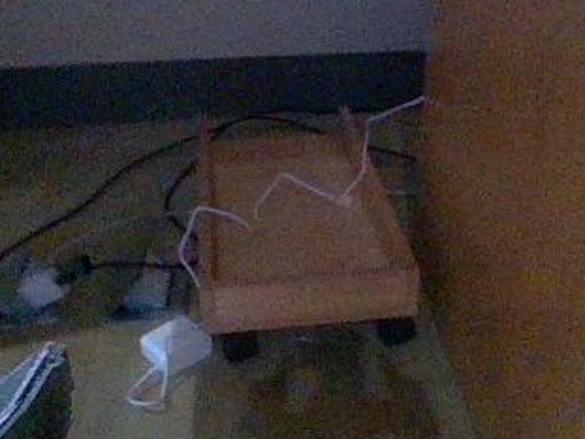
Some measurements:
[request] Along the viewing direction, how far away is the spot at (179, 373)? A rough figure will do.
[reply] 91 centimetres.
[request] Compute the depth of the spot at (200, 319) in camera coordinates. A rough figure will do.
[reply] Somewhere near 100 centimetres.
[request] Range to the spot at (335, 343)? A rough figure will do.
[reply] Around 94 centimetres.
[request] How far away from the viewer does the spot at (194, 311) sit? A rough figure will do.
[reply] Its depth is about 101 centimetres.
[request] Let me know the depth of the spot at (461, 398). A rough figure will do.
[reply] 82 centimetres or so.
